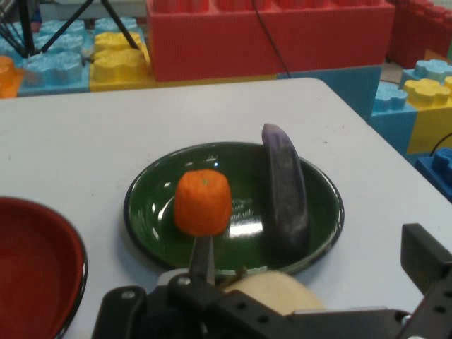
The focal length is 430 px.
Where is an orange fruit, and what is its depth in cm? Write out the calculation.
Position in the image: (203, 200)
Edges: (174, 203), (231, 203)
Span in the image = 231 − 174 = 57 px
Real span ≈ 5.9 cm
Depth = focal length × real span ÷ span in the image = 430 × 5.9 ÷ 57 = 44.5 cm
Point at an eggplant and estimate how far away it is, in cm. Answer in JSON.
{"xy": [287, 232], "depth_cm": 40.3}
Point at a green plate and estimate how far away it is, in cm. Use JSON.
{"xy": [242, 246], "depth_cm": 42.8}
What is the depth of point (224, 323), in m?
0.11
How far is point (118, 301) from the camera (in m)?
0.12
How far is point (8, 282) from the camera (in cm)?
38.2
